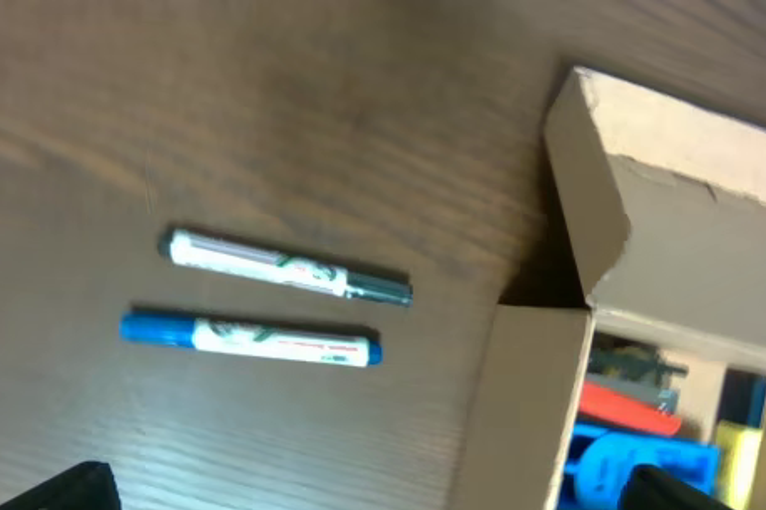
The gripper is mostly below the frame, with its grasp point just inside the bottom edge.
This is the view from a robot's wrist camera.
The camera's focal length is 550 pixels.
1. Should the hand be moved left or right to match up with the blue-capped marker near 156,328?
My answer: left.
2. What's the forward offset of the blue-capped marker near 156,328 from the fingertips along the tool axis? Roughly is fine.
Around 18 cm to go.
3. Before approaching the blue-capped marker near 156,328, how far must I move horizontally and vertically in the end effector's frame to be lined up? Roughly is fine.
You'd move 11 cm to the left and 6 cm down.
